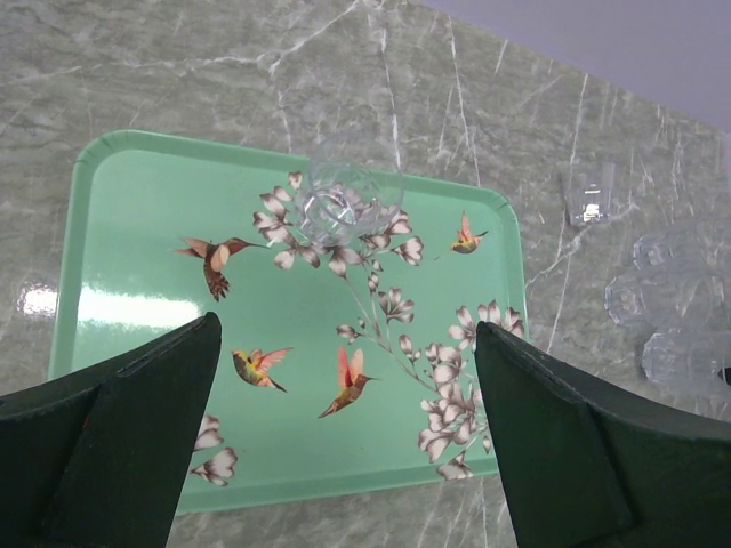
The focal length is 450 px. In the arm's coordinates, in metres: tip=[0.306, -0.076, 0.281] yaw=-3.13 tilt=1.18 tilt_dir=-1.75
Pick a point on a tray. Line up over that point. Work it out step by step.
Tray: pixel (137, 228)
Going straight down, the gripper lands at: (231, 367)
Gap right in the image: about -0.088 m
Gap up in the image: about 0.112 m
Image right, in the arm's axes = (cos(yaw), sin(yaw)) = (cos(-3.13), sin(-3.13)) = (-1.000, -0.012)
Image up, in the arm's axes = (-sin(yaw), cos(yaw)) = (0.012, -1.000)
Move = gap right * image right + gap up * image up = -0.088 * (-1.000, -0.012) + 0.112 * (0.012, -1.000) = (0.089, -0.111) m
Target = tip + move = (0.306, -0.076) + (0.089, -0.111) = (0.395, -0.187) m
Distance to move = sqrt(0.089^2 + (-0.111)^2) = 0.142 m
Lined up to begin with (within 0.02 m)? 0.142 >= 0.02, so no
